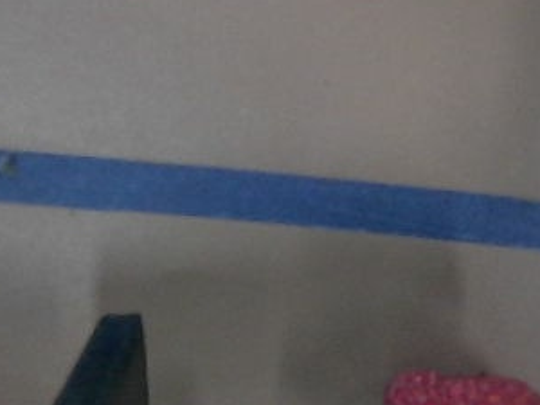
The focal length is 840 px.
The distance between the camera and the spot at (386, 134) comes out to 15.9 centimetres.
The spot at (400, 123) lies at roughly 15.9 centimetres from the camera.
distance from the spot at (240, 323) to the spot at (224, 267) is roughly 1.2 centimetres
